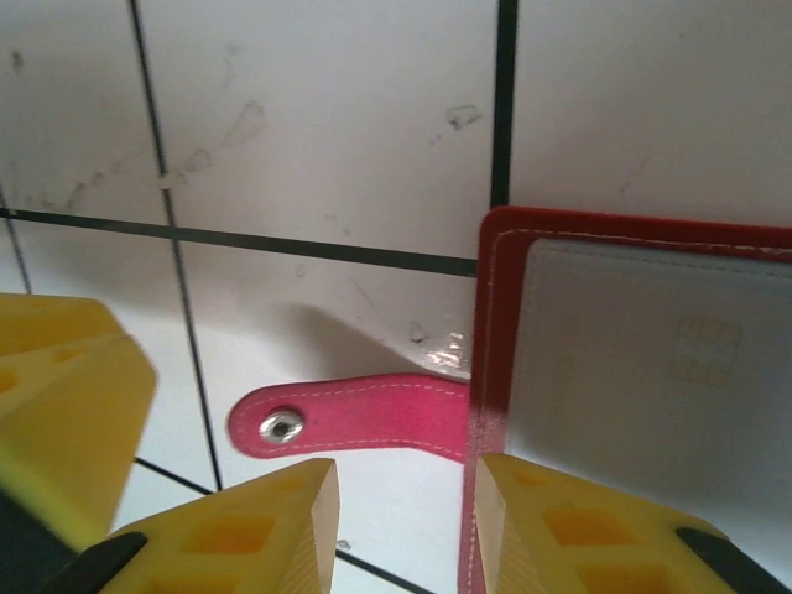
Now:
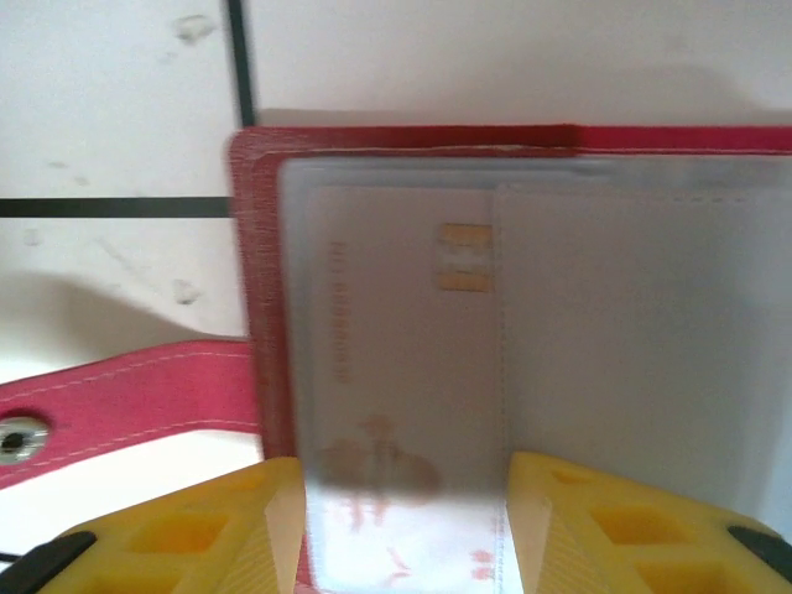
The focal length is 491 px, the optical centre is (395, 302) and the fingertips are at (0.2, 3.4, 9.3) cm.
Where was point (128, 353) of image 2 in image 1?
[367, 376]
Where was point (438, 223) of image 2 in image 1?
[682, 316]
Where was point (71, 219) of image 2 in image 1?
[333, 260]
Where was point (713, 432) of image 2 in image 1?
out of view
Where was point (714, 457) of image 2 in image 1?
out of view
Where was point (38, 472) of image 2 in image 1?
[292, 452]
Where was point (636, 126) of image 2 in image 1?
out of view
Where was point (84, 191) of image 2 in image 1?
[348, 240]
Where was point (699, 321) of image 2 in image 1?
out of view
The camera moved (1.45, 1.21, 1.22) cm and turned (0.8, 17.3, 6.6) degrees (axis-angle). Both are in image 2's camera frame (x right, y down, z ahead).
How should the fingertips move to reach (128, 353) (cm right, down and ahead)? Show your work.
Match in image 1: (367, 376)
Lens distortion: small
Without the rotation = (367, 376) rotated by (-0.8, -17.3, -6.6) degrees = (221, 400)
Disparity in x = 221 − 128 = 93 px
Pixels from centre = 221 − 395 = -174 px
Depth = (focal length × move right − pixels from centre × move ahead) / disparity = (491 × 1.45 − (-174) × 1.22) / 93 = (711.95 − (-212.28)) / 93 = 924.23 / 93 = 9.9 cm
Right of the camera = (x − centre x) × depth / focal length = (128 − 395) × 9.9 / 491 = -5.4 cm
Down from the camera = (y − centre y) × depth / focal length = (353 − 302) × 9.9 / 491 = 1.0 cm
From the fingertips = (right, down, depth) − fingertips = (-5.4, 1.0, 9.9) − (0.2, 3.4, 9.3) = (-5.6, -2.4, 0.6) cm
Between the fingers? no
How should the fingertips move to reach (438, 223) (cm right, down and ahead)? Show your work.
Match in image 1: (682, 316)
Lens distortion: small
Without the rotation = (682, 316) rotated by (-0.8, -17.3, -6.6) degrees = (509, 300)
Disparity in y = 300 − 223 = 77 px
Pixels from centre = 300 − 302 = -2 px
Depth = (focal length × move down − pixels from centre × move ahead) / disparity = (491 × 1.21 − (-2) × 1.22) / 77 = (594.11 − (-2.44)) / 77 = 596.55 / 77 = 7.7 cm
Right of the camera = (x − centre x) × depth / focal length = (438 − 395) × 7.7 / 491 = 0.7 cm
Down from the camera = (y − centre y) × depth / focal length = (223 − 302) × 7.7 / 491 = -1.2 cm
From the fingertips = (right, down, depth) − fingertips = (0.7, -1.2, 7.7) − (0.2, 3.4, 9.3) = (0.5, -4.6, -1.6) cm
Between the fingers? no
